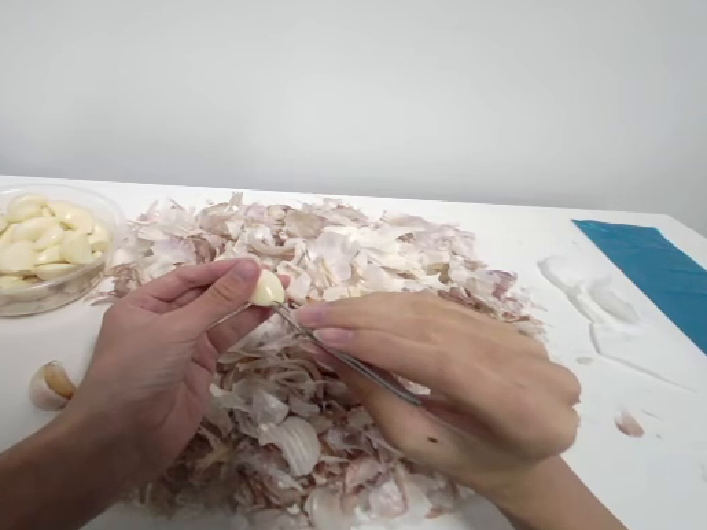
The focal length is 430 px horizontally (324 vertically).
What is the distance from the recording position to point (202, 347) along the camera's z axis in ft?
0.733

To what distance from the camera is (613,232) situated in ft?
2.003

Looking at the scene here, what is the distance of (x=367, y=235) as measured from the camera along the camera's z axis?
33.8 centimetres

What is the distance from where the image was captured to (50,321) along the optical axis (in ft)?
0.968

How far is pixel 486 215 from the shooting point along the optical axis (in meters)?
0.564

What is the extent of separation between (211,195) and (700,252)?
584 millimetres

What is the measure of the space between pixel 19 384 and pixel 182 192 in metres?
0.259

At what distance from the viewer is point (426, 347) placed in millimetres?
159

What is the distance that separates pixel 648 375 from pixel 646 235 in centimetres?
28.9

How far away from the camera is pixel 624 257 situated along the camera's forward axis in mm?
573

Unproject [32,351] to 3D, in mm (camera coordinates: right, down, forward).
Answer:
(-213, 78, 280)

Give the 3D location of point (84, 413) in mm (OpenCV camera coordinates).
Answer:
(-101, 73, 169)

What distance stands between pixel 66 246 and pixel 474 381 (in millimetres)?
242

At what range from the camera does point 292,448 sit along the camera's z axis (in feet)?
0.811

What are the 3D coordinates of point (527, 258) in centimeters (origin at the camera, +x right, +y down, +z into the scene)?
(17.4, -1.7, 50.8)

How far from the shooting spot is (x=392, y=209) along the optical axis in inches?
20.28
